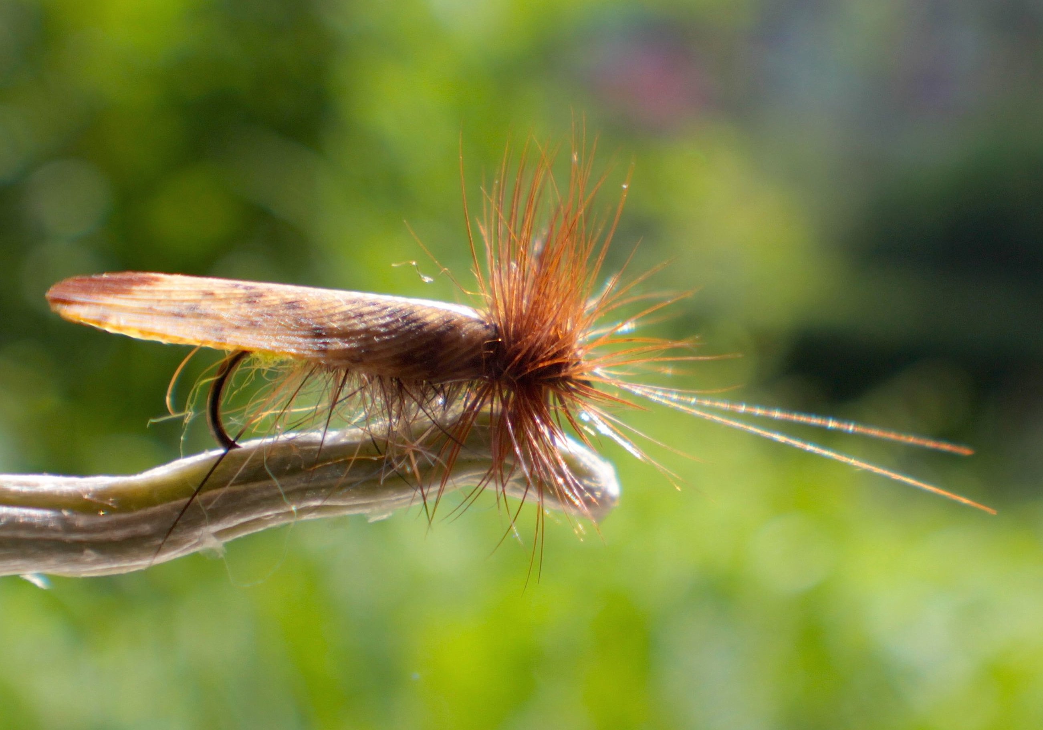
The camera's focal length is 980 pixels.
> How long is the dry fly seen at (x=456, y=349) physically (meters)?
Maybe 0.039 m.
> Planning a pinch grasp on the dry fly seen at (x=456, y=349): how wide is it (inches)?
About 0.6 in, judging by the image.
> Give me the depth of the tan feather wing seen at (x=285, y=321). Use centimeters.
Roughly 3.4 cm from the viewpoint.
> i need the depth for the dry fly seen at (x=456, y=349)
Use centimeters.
About 3.9 cm.
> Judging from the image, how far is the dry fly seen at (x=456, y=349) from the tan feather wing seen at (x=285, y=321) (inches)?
Estimated: 0.3 in.
